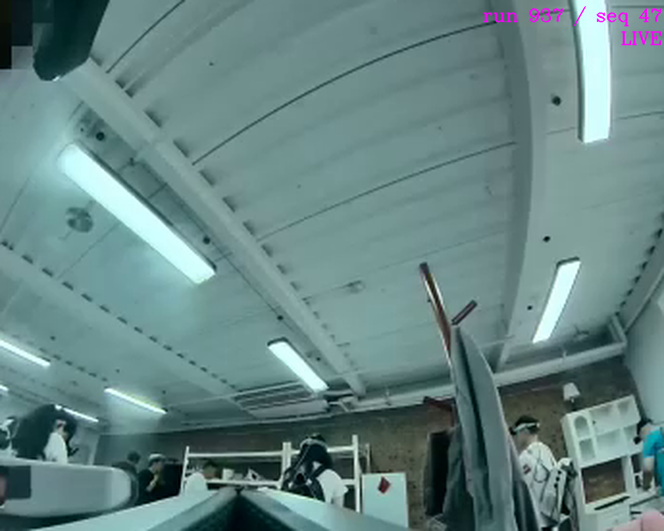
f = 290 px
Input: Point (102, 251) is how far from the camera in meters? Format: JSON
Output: {"result_m": 2.20}
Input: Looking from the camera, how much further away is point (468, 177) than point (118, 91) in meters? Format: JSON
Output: {"result_m": 0.86}
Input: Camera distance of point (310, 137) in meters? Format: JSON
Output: {"result_m": 1.92}
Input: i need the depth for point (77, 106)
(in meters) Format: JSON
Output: {"result_m": 1.40}
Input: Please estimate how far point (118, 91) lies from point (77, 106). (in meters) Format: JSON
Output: {"result_m": 0.37}
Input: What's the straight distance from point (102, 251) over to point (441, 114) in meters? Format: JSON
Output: {"result_m": 2.94}
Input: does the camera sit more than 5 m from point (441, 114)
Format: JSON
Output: {"result": false}
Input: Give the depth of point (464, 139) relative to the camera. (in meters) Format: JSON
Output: {"result_m": 2.04}
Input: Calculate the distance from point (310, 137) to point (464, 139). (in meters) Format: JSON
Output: {"result_m": 1.05}
